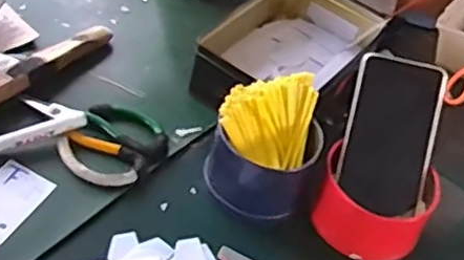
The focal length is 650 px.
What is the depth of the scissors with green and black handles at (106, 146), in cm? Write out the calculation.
Endpoints: (22, 99), (167, 151)
Actual size ~ 15.5 cm
Size in pixels = sqrt((167 - 22)**2 + (151 - 99)**2) = 154 px
Depth = focal length * actual size / size in pixels = 650 * 15.5 / 154 = 65.4 cm
